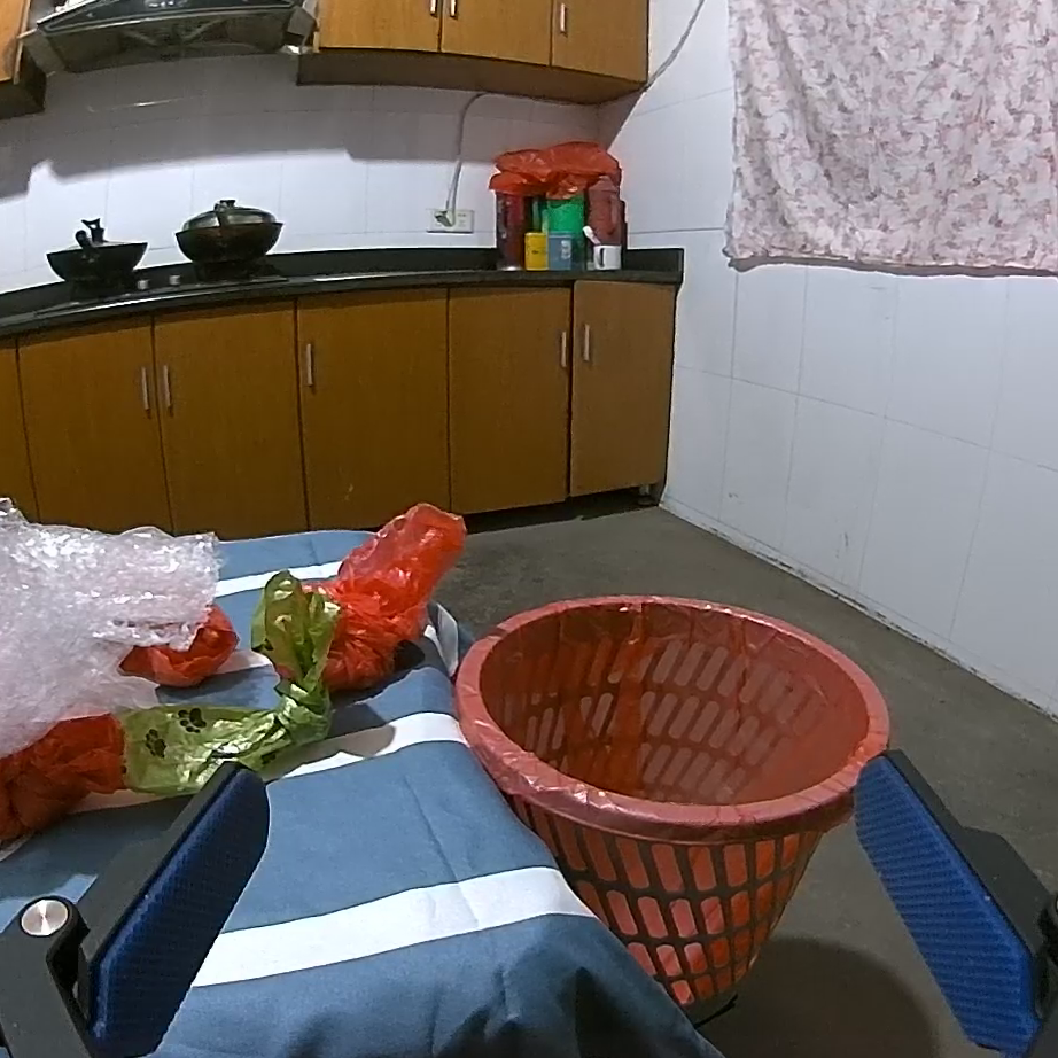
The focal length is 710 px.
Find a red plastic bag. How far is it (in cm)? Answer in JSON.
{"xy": [382, 588], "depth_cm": 43.3}
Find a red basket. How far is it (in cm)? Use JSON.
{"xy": [682, 748], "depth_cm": 57.4}
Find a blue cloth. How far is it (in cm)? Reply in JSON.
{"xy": [407, 956], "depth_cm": 24.1}
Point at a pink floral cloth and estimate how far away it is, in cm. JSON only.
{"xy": [873, 70], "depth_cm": 123.6}
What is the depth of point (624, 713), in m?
0.58
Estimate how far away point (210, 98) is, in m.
1.69
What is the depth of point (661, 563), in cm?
191.1
